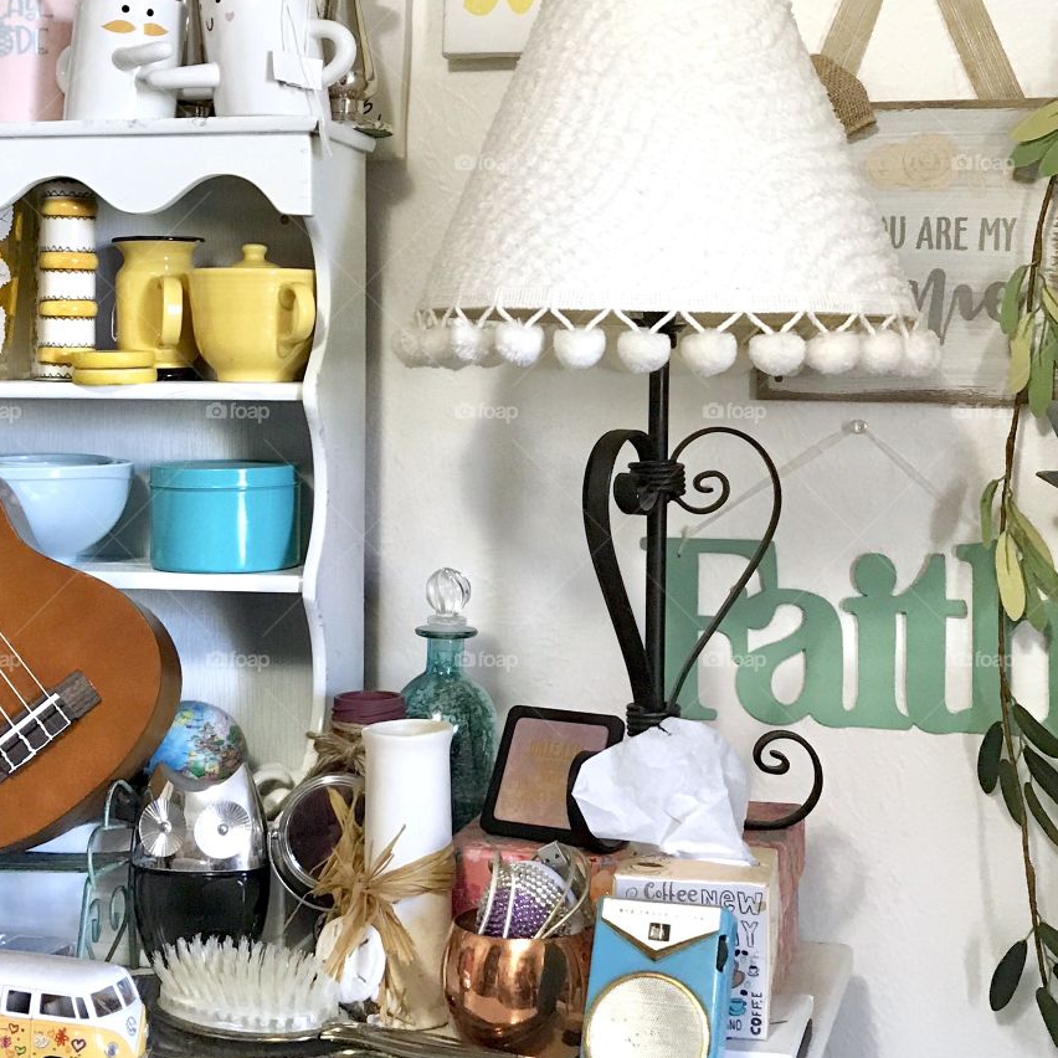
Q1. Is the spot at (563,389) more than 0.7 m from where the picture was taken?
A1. yes

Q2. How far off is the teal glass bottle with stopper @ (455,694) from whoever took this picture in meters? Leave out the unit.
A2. 1.57

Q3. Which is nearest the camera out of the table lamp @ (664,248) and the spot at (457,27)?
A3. table lamp @ (664,248)

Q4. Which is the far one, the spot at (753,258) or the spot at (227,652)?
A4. spot at (227,652)

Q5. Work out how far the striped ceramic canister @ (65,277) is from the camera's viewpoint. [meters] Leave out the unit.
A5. 1.64

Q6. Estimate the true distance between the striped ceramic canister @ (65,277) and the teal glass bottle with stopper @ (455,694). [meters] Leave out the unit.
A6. 0.37

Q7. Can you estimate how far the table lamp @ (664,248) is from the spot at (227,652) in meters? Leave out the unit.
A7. 0.51

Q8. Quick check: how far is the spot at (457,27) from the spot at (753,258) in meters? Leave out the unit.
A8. 0.40

